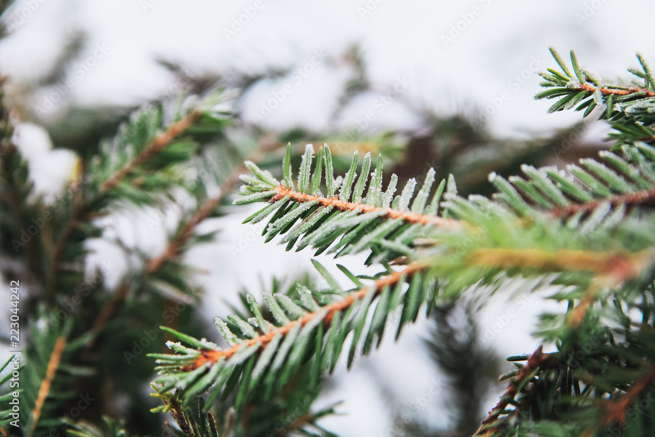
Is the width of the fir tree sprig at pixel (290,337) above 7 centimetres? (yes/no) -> no
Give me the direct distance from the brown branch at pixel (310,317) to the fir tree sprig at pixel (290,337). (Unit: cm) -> Around 1.0 centimetres.
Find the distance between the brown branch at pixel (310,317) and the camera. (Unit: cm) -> That's 15.8 centimetres.
